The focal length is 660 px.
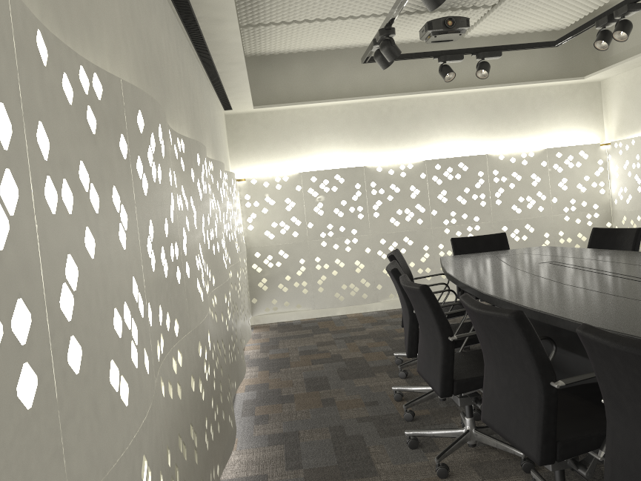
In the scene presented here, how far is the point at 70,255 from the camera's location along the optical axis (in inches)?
36.0

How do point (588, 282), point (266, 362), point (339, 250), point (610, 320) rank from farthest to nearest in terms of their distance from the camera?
1. point (339, 250)
2. point (266, 362)
3. point (588, 282)
4. point (610, 320)

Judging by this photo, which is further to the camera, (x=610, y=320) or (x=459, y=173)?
(x=459, y=173)

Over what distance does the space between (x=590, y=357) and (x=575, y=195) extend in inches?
204

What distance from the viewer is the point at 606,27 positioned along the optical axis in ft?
13.4

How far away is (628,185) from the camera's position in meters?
6.03

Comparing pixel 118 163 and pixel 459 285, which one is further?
pixel 459 285

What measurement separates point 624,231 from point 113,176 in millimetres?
3766

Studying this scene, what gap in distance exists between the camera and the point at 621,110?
6.16m

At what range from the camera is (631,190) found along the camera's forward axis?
5990 mm

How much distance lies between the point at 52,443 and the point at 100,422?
156 millimetres

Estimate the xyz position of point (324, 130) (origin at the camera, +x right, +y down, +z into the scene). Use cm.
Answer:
(4, -105, 630)

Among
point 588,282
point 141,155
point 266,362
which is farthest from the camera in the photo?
point 266,362

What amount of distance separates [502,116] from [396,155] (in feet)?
3.68

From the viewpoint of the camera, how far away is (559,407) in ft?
6.87

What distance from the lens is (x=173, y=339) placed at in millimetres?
1806

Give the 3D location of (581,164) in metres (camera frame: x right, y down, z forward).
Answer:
(2.52, -0.73, 6.34)

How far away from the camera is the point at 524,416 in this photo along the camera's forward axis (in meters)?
1.93

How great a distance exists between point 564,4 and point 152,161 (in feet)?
15.3

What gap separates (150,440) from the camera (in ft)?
4.01

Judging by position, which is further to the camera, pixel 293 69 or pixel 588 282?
pixel 293 69

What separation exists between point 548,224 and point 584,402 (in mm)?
4509

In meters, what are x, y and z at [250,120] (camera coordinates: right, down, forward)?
(-0.67, -1.14, 6.24)
